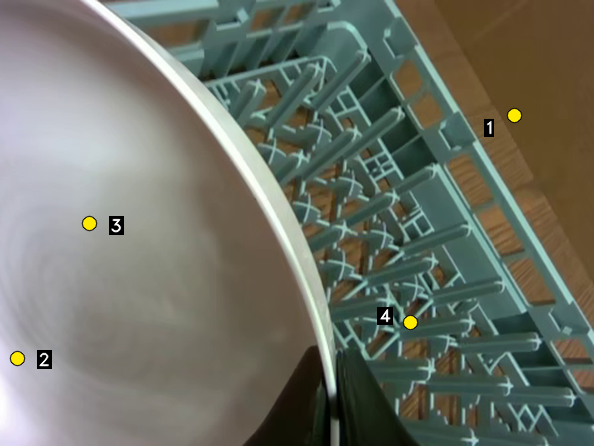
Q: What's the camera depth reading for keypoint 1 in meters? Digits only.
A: 0.523
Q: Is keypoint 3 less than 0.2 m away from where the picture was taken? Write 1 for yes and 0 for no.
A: 1
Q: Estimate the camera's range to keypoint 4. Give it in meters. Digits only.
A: 0.338
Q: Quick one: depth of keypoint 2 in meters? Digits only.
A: 0.146
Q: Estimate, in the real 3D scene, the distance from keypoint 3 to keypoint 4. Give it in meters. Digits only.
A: 0.282
